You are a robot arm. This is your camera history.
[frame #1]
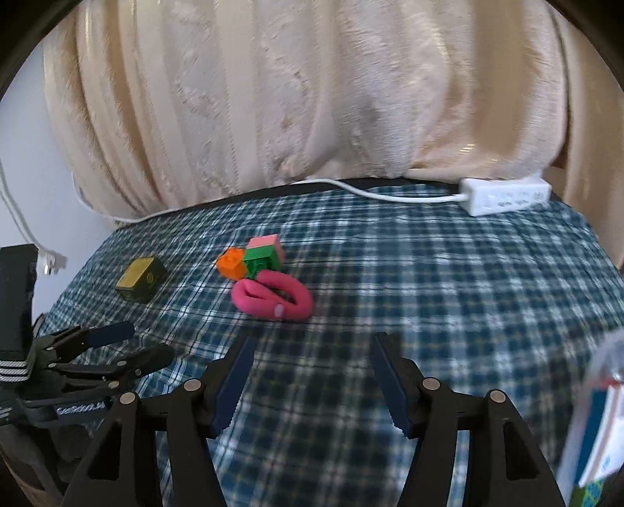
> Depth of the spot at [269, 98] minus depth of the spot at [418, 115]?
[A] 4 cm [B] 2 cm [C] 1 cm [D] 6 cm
D
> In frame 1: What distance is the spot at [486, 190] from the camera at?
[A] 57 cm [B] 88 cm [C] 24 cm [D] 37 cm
C
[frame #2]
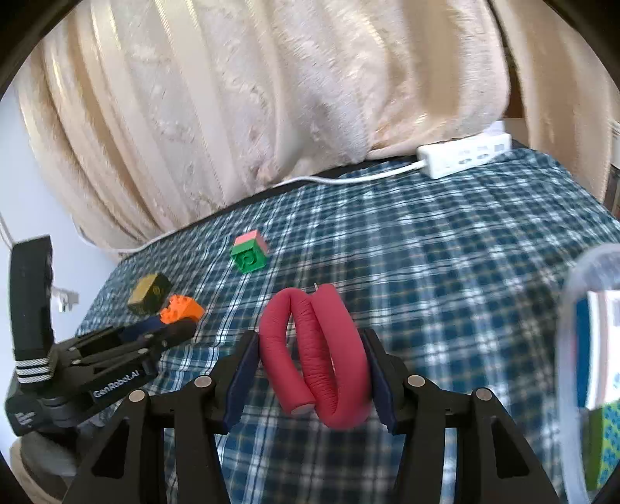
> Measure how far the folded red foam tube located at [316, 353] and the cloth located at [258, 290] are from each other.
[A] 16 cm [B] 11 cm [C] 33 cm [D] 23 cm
A
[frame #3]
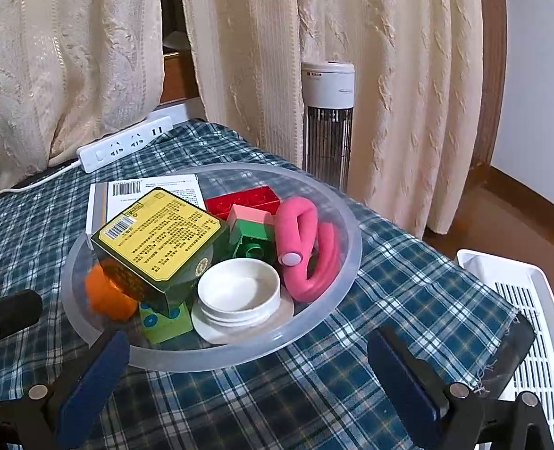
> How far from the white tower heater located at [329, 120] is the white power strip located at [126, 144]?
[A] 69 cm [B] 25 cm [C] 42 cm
C
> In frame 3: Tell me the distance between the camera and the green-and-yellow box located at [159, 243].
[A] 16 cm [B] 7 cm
A
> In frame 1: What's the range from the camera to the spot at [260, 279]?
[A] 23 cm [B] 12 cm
A
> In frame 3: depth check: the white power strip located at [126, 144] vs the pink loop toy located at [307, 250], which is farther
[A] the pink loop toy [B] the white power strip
B
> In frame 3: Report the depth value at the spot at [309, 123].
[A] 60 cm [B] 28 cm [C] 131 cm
A
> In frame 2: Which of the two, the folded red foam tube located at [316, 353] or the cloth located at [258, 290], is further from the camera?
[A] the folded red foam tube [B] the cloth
B
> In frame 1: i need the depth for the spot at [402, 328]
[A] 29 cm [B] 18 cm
B
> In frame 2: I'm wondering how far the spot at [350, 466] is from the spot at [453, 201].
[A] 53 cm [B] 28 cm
B
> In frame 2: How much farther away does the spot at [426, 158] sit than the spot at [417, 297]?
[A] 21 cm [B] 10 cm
B
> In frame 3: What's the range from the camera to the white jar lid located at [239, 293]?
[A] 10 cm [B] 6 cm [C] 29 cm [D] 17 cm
D
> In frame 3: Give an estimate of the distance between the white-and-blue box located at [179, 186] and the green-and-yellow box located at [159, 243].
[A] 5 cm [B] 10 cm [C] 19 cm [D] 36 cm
B
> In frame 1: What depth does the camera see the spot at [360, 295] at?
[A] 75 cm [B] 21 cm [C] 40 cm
B
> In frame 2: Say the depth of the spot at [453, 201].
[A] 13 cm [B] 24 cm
B
